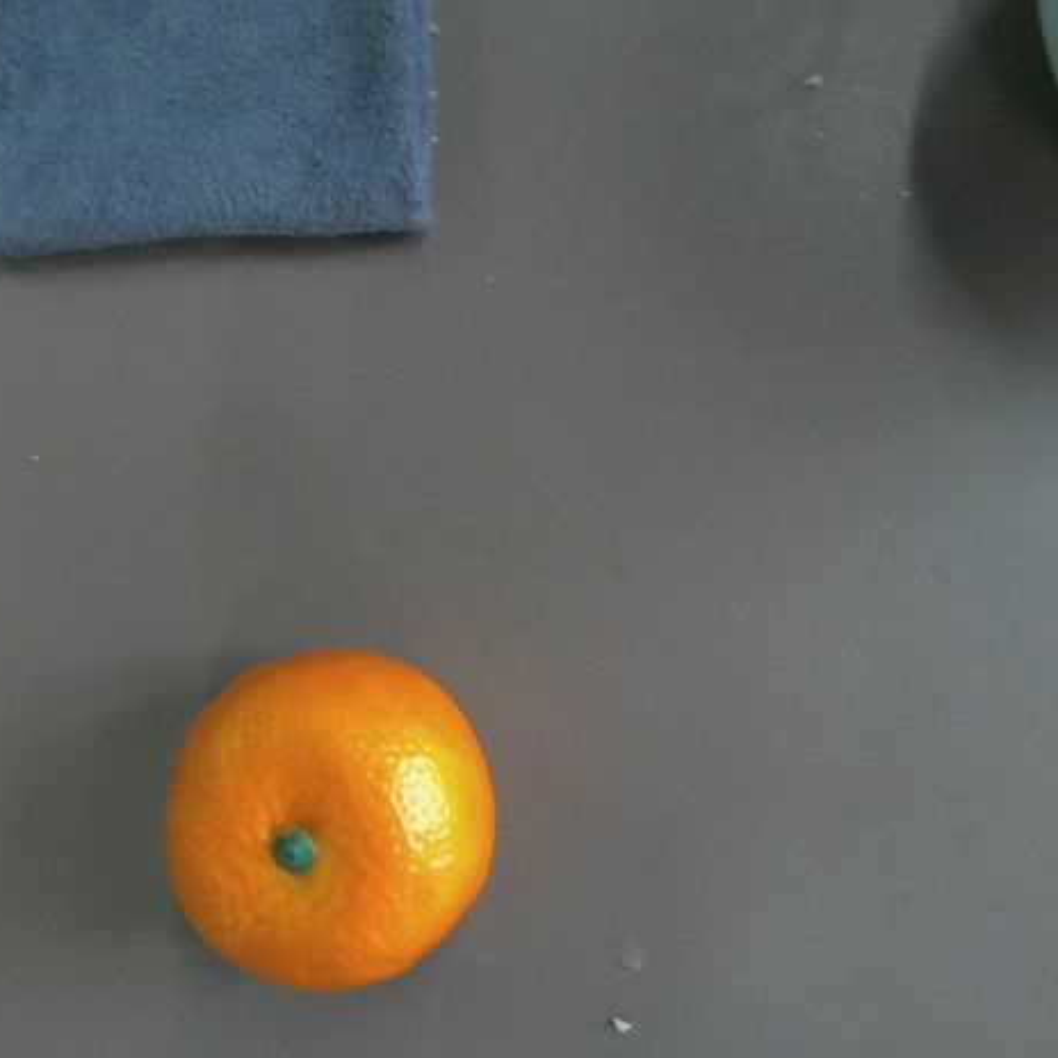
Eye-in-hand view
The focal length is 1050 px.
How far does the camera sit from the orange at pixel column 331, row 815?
21.3 cm
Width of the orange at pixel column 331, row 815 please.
7.0 cm
